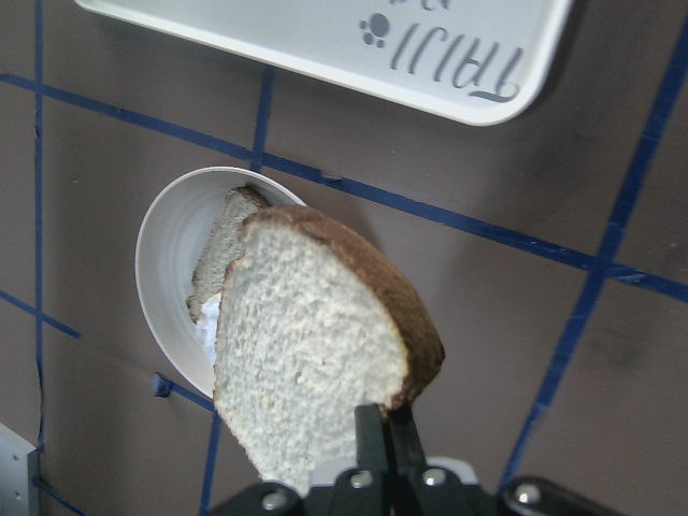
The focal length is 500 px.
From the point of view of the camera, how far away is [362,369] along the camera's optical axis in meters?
0.166

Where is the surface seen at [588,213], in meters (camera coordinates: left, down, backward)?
(-0.130, -0.023, -0.271)

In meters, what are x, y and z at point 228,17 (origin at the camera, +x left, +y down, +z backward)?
(0.082, -0.160, -0.335)

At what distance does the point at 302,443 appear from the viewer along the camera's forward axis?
18.8 centimetres

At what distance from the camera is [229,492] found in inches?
17.33

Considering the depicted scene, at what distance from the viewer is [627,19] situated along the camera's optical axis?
24.4cm

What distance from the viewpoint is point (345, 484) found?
4.42 inches

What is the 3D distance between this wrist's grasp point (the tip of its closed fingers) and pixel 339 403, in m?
0.022

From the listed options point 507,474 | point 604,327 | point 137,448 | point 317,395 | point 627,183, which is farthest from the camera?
point 137,448

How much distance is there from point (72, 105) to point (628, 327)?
44.6cm

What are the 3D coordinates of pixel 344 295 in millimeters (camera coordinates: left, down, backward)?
(2, 14, -175)

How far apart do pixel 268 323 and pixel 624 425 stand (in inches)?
8.71

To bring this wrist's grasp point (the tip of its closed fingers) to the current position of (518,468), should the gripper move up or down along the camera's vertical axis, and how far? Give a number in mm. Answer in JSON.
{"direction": "down", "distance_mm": 77}

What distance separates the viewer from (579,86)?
259 mm

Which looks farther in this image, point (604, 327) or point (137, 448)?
point (137, 448)

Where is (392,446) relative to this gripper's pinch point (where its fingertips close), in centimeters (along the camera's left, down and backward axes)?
(-0.1, -0.9, 2.7)

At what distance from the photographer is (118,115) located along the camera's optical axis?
0.399 meters

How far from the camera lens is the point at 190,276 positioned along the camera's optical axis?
1.271 feet

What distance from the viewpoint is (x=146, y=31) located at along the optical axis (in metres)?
0.369

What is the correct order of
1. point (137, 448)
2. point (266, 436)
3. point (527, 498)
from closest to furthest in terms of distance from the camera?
point (527, 498), point (266, 436), point (137, 448)

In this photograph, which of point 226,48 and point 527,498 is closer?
point 527,498

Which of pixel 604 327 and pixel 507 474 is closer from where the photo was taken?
pixel 604 327

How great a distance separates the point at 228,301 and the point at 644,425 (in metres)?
0.242

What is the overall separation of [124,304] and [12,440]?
0.280 m

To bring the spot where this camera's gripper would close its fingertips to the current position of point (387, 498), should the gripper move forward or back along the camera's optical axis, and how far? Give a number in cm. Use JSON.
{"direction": "back", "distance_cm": 5.0}

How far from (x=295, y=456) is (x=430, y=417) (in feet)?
0.553

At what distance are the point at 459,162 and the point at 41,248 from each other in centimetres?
40.8
